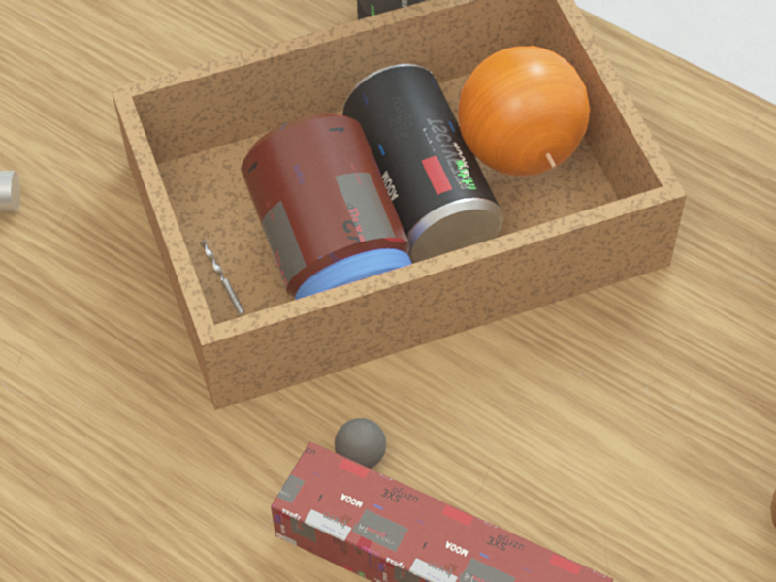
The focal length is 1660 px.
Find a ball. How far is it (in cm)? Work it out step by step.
Location: (361, 441)
Opposite edges: (339, 430), (384, 450)
Size in pixels = √((384 − 339)² + (450 − 430)²) = 49 px
Actual size ≈ 2.8 cm
Distance = focal length × actual size ÷ size in pixels = 1660 × 2.8 ÷ 49 = 94.9 cm
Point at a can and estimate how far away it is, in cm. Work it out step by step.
Location: (424, 161)
Opposite edges: (382, 179), (464, 141)
Size in pixels = √((464 − 382)² + (179 − 141)²) = 90 px
Actual size ≈ 5.6 cm
Distance = focal length × actual size ÷ size in pixels = 1660 × 5.6 ÷ 90 = 103.3 cm
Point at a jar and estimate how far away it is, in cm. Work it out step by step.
Location: (323, 205)
Opposite edges: (292, 121), (353, 282)
Size in pixels = √((353 − 292)² + (282 − 121)²) = 172 px
Actual size ≈ 10.5 cm
Distance = focal length × actual size ÷ size in pixels = 1660 × 10.5 ÷ 172 = 101.3 cm
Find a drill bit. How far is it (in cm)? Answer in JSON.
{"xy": [223, 280], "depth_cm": 103.7}
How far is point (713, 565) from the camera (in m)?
0.937
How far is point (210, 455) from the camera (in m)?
0.979
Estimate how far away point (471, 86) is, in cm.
101.2
